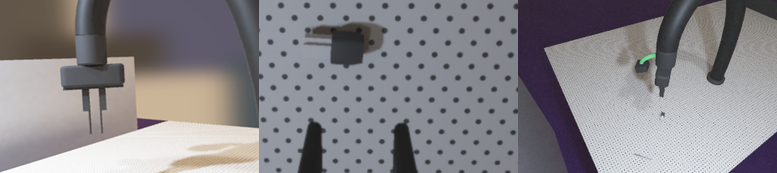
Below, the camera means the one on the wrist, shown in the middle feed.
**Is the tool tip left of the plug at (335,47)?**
No.

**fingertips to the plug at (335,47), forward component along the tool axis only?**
4 in.

